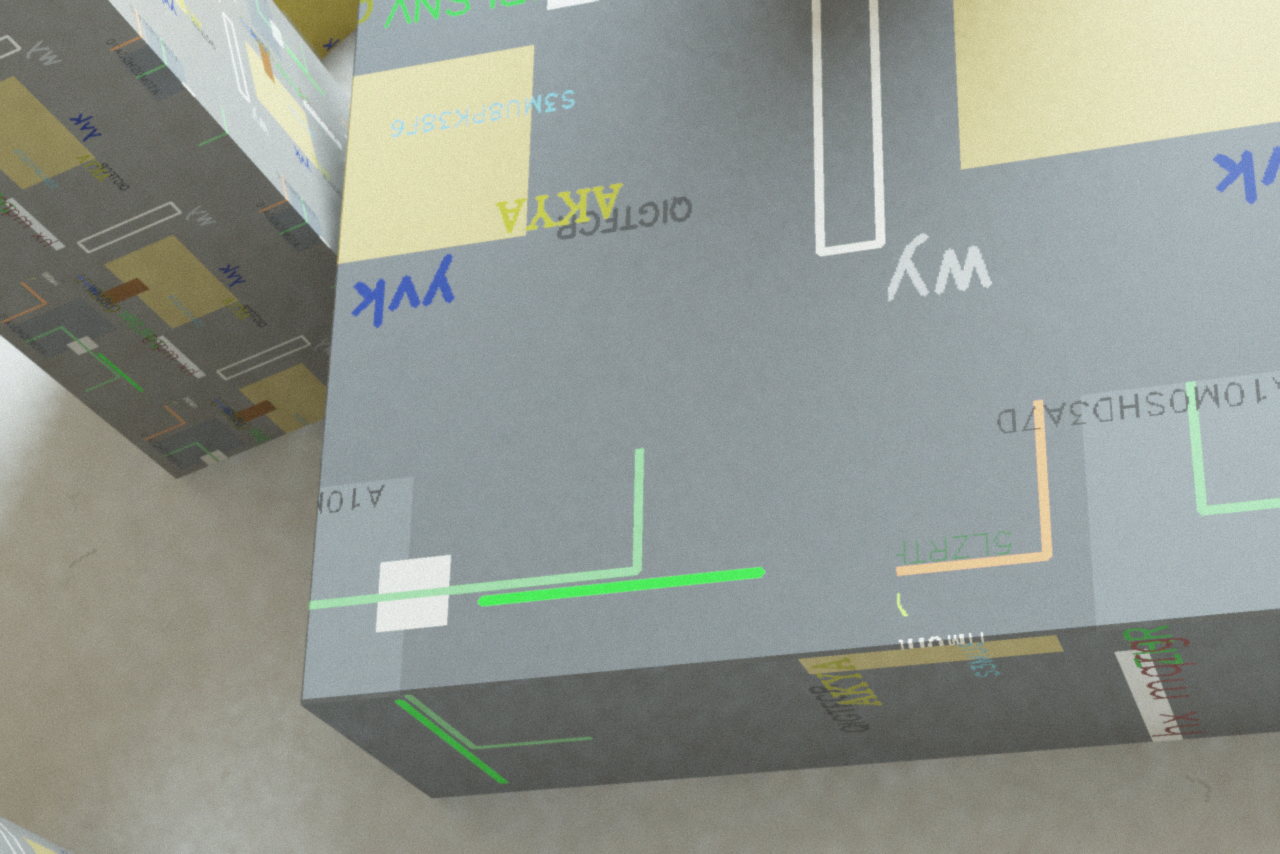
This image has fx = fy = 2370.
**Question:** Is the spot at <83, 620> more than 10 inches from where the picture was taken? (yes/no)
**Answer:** Yes

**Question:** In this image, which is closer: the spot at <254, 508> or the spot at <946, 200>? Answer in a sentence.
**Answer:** Weighing the spot at <254, 508> against the spot at <946, 200> for camera distance, the nearer is the spot at <946, 200>.

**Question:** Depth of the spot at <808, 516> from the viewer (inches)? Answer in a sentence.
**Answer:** The image puts the spot at <808, 516> at a depth of 16.9 inches.

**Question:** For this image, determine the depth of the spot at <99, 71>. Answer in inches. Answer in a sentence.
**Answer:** The camera sees the spot at <99, 71> at a depth of 17.0 inches.

